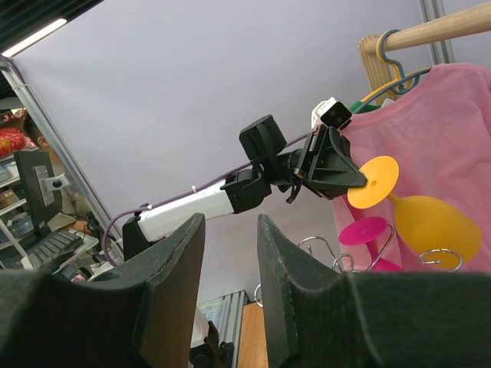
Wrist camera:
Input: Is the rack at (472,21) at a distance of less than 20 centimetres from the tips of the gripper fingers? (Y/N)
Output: N.
